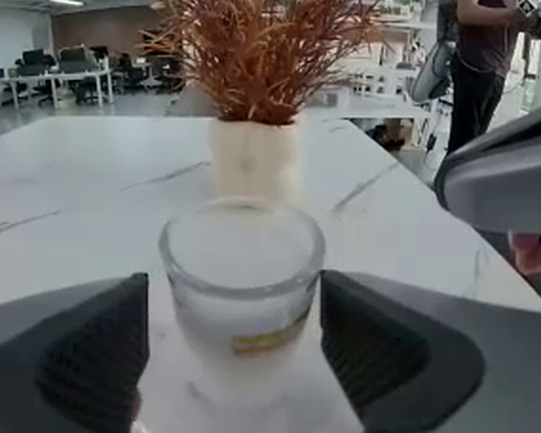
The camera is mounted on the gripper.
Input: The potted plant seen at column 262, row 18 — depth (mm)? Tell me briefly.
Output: Looks like 166 millimetres.
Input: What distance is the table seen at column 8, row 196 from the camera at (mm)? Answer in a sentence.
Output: I'd say 249 millimetres.
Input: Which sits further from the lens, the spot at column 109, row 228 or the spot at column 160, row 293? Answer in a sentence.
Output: It's the spot at column 109, row 228.
